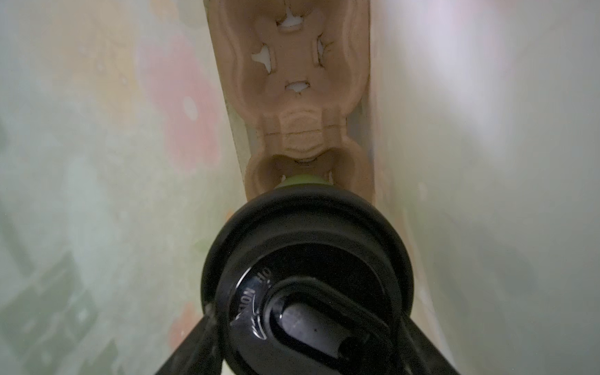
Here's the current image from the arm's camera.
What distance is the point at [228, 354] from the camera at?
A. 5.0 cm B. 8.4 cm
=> B
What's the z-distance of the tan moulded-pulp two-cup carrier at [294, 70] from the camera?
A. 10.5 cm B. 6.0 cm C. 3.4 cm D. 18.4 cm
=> D
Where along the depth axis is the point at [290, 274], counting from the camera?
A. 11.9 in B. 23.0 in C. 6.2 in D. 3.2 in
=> D
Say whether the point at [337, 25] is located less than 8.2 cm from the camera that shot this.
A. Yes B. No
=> B
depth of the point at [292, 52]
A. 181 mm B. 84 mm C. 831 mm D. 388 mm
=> A
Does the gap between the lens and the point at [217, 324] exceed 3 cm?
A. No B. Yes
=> B
